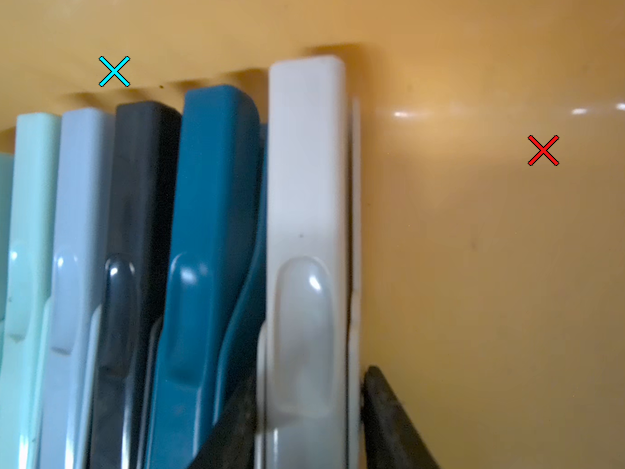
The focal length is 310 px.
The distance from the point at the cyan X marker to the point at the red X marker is 6 inches.
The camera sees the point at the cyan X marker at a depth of 4 inches.
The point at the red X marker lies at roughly 4 inches from the camera.
